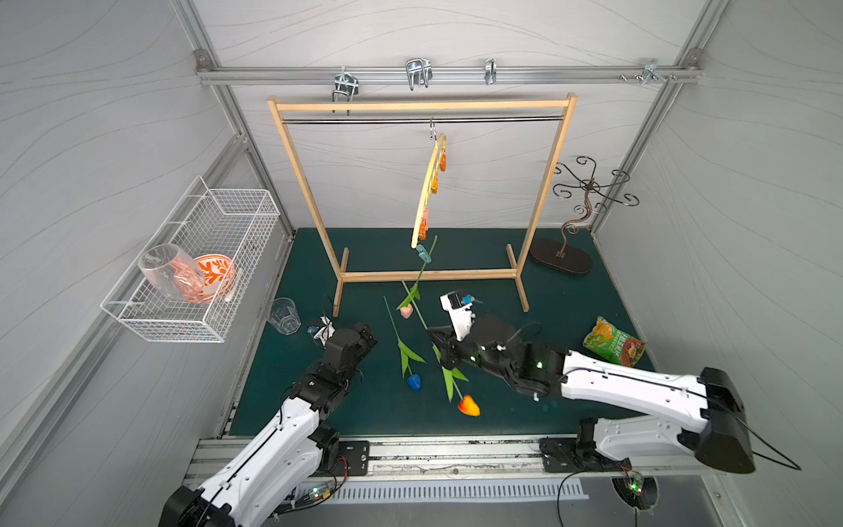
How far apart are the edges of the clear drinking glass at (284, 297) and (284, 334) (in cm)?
11.2
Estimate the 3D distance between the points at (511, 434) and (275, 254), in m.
0.982
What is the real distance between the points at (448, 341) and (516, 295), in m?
0.530
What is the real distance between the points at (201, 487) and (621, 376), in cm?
60.9
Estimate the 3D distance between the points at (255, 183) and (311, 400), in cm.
78.7
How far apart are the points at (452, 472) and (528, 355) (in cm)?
39.2
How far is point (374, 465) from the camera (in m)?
0.744
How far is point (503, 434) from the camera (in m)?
0.795
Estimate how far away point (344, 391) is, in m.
0.630
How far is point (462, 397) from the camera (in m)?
0.675
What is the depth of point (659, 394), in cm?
45.9
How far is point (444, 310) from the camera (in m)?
0.637
